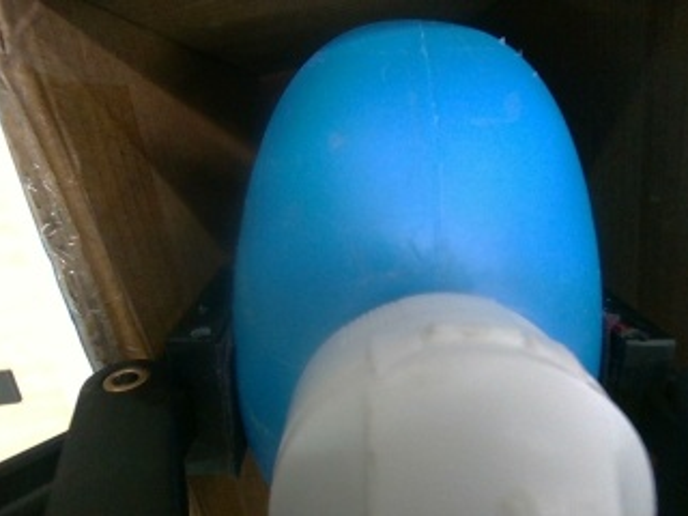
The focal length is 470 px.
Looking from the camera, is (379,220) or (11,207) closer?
(379,220)

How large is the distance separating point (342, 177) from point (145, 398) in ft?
0.137

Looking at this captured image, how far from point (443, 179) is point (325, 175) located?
0.017m

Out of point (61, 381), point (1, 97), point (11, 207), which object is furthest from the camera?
point (61, 381)

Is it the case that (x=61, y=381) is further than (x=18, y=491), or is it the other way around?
(x=61, y=381)

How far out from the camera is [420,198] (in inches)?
2.64

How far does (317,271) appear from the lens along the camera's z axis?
0.070 m

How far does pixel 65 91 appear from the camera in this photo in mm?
67

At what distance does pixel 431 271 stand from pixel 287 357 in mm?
26

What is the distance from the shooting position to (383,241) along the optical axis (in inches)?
2.64

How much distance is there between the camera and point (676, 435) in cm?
6.7

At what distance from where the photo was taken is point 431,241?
0.067 m

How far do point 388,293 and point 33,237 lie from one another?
259mm

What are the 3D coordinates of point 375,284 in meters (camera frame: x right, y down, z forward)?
(0.005, 0.004, 0.068)

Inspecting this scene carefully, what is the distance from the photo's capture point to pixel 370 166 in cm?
6.8

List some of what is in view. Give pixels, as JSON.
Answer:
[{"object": "white cap", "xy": [463, 413]}]

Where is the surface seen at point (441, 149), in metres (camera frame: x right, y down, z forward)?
(0.014, -0.016, 0.068)

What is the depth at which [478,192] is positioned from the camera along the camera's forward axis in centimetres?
6.8
